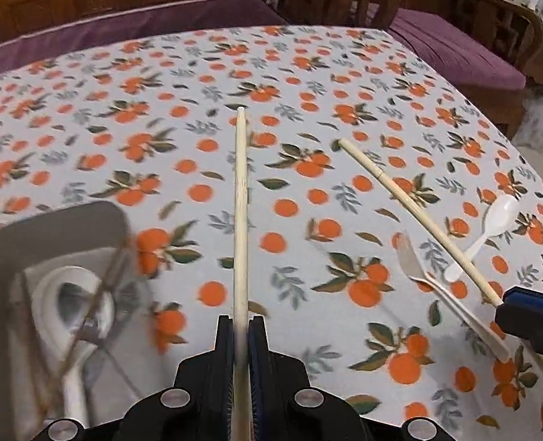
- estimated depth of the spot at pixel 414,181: 36.7 centimetres.
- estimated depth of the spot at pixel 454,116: 47.6 centimetres.
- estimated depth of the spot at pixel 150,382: 21.3 centimetres.
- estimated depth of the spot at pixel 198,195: 32.3 centimetres.
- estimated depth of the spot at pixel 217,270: 27.6 centimetres.
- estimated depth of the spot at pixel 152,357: 22.4 centimetres.
